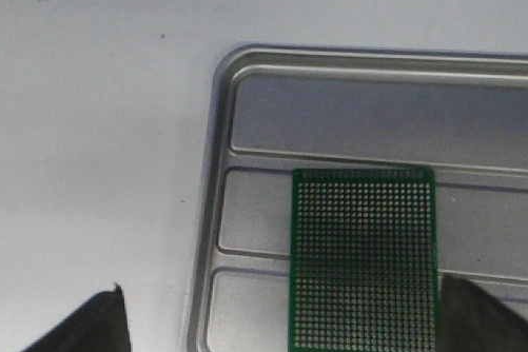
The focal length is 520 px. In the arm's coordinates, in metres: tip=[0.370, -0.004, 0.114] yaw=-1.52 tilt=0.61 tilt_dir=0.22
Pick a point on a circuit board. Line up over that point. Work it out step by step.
Circuit board: pixel (363, 266)
Spot straight below the gripper: (314, 316)
Offset right in the picture: about 0.021 m
Offset up in the picture: about 0.020 m
Picture right, in the arm's axes = (cos(yaw), sin(yaw)) = (cos(-1.52), sin(-1.52)) = (0.051, -0.999)
Picture up, in the arm's axes = (-sin(yaw), cos(yaw)) = (0.999, 0.051)
Move = offset right * picture right + offset up * picture up = 0.021 * (0.051, -0.999) + 0.020 * (0.999, 0.051) = (0.021, -0.020) m
New position = tip + move = (0.370, -0.004) + (0.021, -0.020) = (0.391, -0.024) m
Distance to move = sqrt(0.021^2 + (-0.020)^2) = 0.029 m
Lined up to begin with (within 0.02 m)? 0.029 >= 0.02, so no
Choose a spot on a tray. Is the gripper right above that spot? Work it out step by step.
Tray: pixel (256, 289)
Spot straight below the gripper: (314, 316)
Offset right in the picture: about -0.024 m
Offset up in the picture: about 0.012 m
Picture right, in the arm's axes = (cos(yaw), sin(yaw)) = (cos(-1.52), sin(-1.52)) = (0.051, -0.999)
Picture up, in the arm's axes = (-sin(yaw), cos(yaw)) = (0.999, 0.051)
Move = offset right * picture right + offset up * picture up = -0.024 * (0.051, -0.999) + 0.012 * (0.999, 0.051) = (0.011, 0.025) m
New position = tip + move = (0.370, -0.004) + (0.011, 0.025) = (0.381, 0.021) m
Distance to move = sqrt(0.011^2 + 0.025^2) = 0.027 m
Lined up (within 0.02 m)? 0.027 >= 0.02, so no
